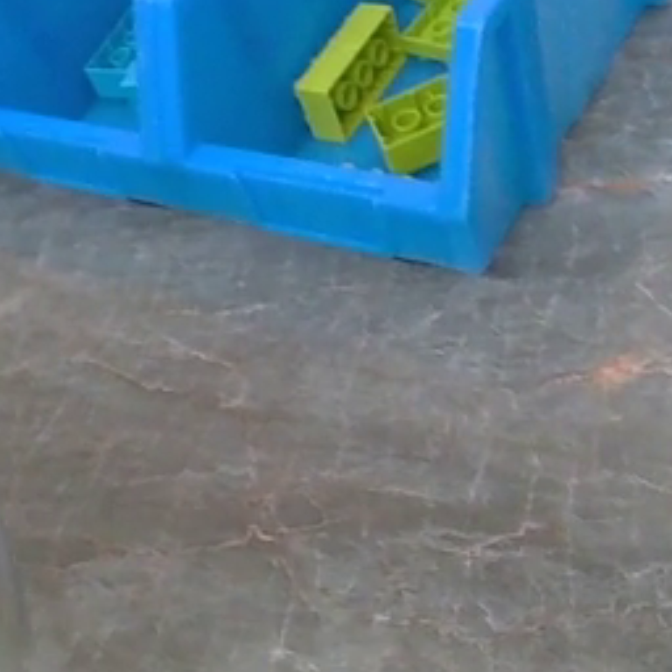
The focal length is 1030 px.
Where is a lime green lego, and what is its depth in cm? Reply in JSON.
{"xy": [353, 69], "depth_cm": 49.1}
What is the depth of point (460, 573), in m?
0.37
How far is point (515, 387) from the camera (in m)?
0.40
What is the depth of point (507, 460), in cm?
38.6
